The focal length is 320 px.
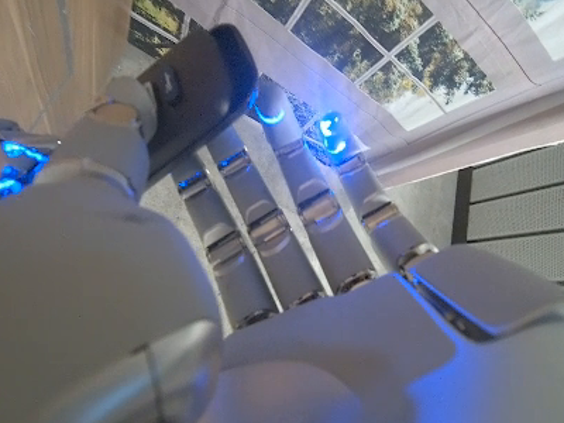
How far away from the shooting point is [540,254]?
1163mm

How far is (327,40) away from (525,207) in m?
1.15

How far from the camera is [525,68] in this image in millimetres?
569

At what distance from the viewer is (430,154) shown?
863mm

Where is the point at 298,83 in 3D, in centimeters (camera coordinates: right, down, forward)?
(4.6, -30.8, 83.5)

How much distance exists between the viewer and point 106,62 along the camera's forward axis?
2.663 feet

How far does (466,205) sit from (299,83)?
3.771 feet

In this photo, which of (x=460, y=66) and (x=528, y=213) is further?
(x=528, y=213)

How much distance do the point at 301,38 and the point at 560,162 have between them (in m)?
1.21

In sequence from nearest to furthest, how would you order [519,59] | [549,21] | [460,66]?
[549,21] < [519,59] < [460,66]

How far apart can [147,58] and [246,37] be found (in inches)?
13.79

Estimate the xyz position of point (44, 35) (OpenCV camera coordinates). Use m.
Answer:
(-0.333, -0.227, 0.474)

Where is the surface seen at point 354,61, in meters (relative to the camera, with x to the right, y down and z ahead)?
(0.166, -0.311, 0.709)

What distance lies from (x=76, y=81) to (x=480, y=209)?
1590 mm

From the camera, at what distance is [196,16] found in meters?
0.77

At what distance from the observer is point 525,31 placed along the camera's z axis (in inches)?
20.36

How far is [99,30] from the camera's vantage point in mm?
661

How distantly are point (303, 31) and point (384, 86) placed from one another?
8.57 inches

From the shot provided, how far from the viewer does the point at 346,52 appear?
69.8 centimetres

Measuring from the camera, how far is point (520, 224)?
4.147 ft

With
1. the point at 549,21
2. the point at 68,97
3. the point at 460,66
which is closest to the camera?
the point at 549,21

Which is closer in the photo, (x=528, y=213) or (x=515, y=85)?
(x=515, y=85)

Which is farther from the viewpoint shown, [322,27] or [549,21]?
[322,27]
